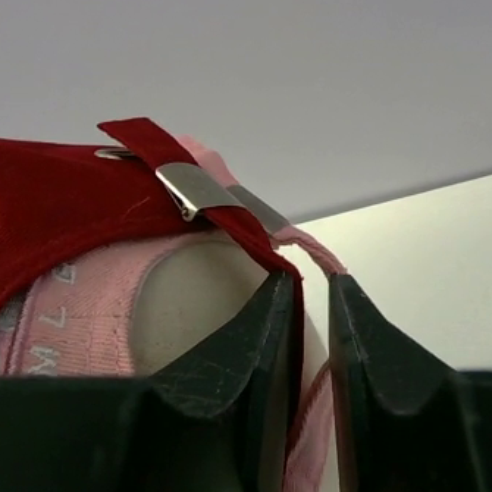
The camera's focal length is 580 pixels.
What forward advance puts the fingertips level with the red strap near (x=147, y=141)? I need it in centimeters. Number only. 3.9
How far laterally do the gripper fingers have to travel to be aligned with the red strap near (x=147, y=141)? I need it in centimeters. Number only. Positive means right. -4.5
